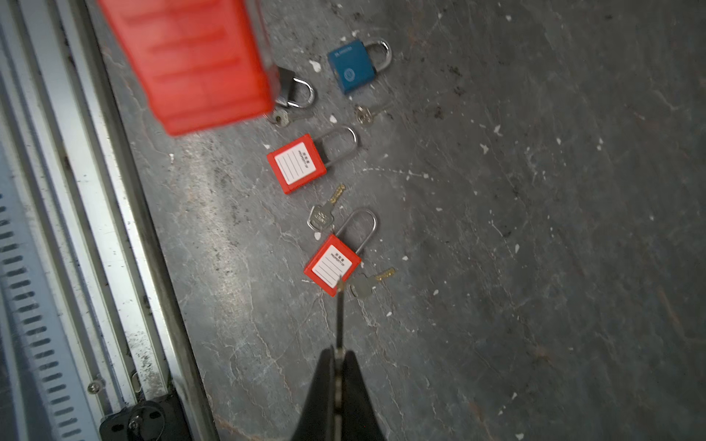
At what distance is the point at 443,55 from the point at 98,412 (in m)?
0.48

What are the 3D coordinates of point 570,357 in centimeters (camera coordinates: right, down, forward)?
(27.7, 15.3, 29.6)

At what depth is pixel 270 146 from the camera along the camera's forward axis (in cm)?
24.9

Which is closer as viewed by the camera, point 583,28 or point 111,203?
point 111,203

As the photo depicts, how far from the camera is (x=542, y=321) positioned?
289mm

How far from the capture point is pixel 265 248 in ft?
0.83

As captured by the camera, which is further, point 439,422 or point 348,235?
point 439,422

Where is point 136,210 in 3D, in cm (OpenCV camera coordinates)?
(-19.4, -0.9, 24.2)

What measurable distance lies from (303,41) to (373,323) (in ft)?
0.93

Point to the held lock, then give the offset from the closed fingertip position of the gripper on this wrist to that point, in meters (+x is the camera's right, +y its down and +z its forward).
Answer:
(191, 64), offset (-0.022, -0.074, -0.055)

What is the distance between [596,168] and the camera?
0.29m

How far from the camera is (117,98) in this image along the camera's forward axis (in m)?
0.23

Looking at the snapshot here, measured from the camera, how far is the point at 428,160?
0.874 feet

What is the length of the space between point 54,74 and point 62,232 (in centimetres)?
13.6

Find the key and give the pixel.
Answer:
[339,321]

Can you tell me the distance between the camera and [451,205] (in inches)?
10.68

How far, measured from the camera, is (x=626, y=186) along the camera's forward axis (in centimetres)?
29.3

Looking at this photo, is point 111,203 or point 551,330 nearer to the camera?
point 111,203

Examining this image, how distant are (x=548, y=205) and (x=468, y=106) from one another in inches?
5.55
